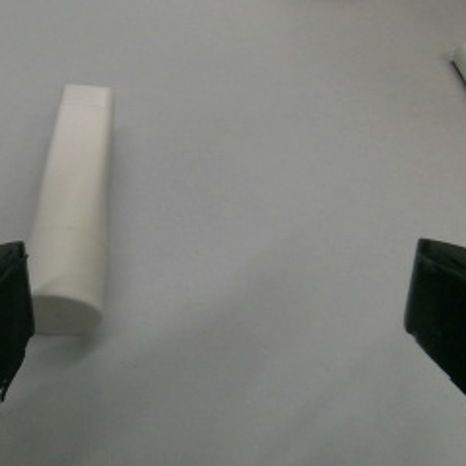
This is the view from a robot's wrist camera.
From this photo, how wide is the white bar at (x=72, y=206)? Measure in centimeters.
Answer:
2.0 cm.
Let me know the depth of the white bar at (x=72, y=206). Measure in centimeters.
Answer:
12.4 cm.
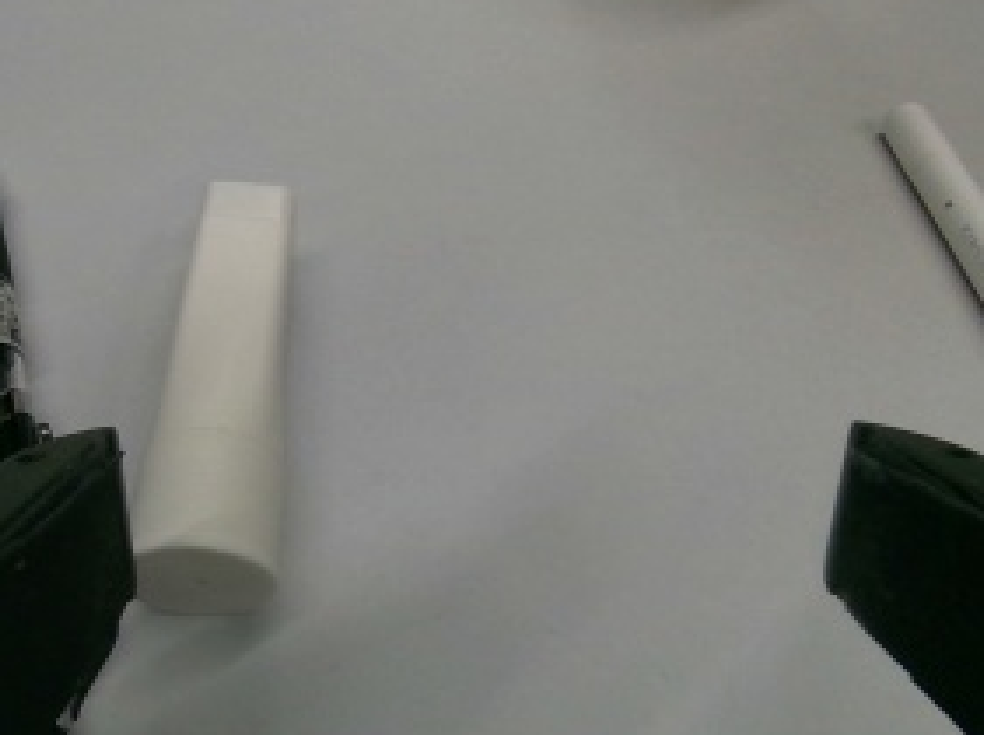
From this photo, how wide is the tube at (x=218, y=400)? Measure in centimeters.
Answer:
2.0 cm.
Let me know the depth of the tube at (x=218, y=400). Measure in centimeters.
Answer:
12.9 cm.
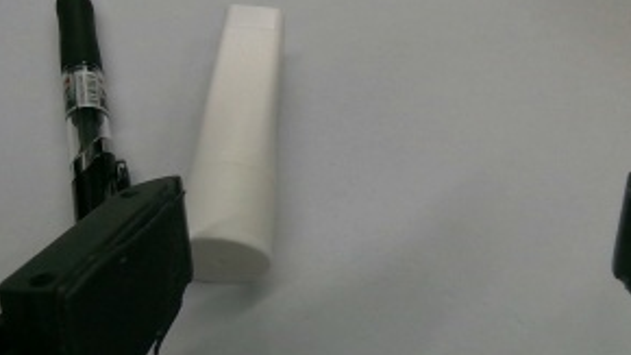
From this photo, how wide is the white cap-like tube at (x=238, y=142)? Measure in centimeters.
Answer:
2.0 cm.
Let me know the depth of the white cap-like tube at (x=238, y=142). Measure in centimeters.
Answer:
12.5 cm.
